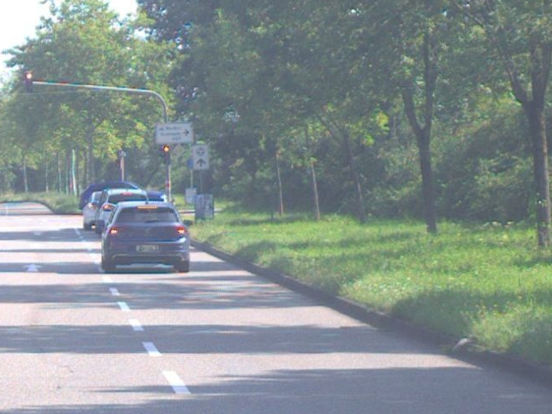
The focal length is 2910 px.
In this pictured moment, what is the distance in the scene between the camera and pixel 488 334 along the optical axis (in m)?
30.1

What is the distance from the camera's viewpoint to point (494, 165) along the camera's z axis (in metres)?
78.1

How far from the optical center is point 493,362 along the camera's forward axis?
90.6ft

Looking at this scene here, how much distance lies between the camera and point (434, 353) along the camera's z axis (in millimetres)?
29400

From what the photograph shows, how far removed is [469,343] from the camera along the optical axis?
30047mm
